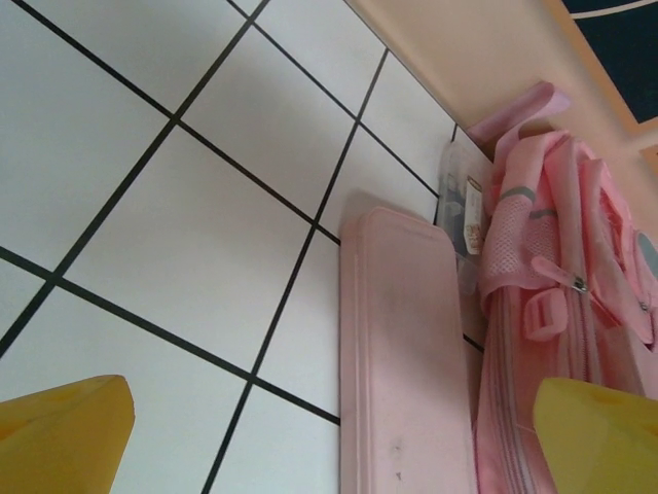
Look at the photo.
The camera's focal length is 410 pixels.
Q1. How far do the fingertips need to slide left or right to match up with the pink case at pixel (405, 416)?
A1. About 0.042m to the right, I think.

Q2. If the end effector travels 0.2m straight along where it's pointed, does it stop short of the pink case?
A2. No.

